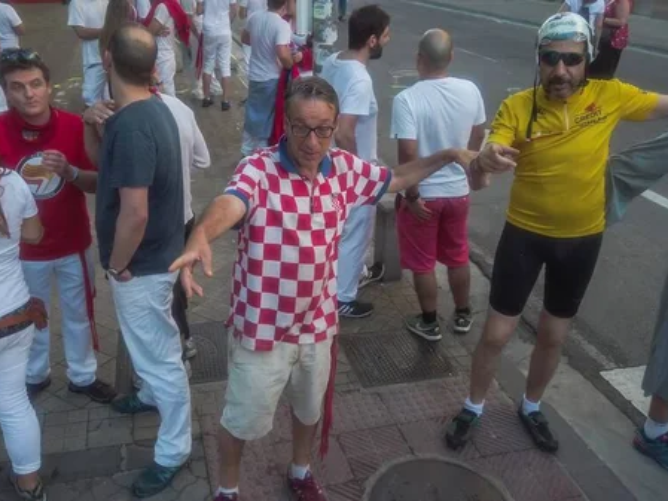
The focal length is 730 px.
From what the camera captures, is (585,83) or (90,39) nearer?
(585,83)

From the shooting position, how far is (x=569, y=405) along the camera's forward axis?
13.4 feet

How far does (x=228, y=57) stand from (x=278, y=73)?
3326 mm

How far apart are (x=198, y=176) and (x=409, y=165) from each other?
16.0 feet

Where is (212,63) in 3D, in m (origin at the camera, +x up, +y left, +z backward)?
(2.62, 1.71, -10.20)

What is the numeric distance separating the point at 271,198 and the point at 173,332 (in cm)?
95

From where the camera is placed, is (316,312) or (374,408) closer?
(316,312)

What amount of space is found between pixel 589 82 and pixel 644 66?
1275 cm

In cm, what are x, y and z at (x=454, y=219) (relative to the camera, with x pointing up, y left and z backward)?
(19, -72, -440)

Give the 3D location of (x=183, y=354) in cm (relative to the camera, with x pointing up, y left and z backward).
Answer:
(-61, 88, -426)

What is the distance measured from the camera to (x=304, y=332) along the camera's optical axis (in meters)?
2.78

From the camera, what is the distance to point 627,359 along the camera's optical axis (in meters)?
4.65

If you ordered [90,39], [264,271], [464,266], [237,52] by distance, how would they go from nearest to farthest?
[264,271], [464,266], [90,39], [237,52]

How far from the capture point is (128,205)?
275cm

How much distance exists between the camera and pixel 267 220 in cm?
257

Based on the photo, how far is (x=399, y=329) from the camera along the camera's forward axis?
4785mm

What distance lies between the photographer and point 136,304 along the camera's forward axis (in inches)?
121

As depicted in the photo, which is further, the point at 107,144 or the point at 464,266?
the point at 464,266

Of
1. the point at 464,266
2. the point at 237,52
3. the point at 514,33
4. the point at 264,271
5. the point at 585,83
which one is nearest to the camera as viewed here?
the point at 264,271

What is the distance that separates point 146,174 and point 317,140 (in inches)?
27.5

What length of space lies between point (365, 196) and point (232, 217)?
26.0 inches

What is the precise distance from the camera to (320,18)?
588cm

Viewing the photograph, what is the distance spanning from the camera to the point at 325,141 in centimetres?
256
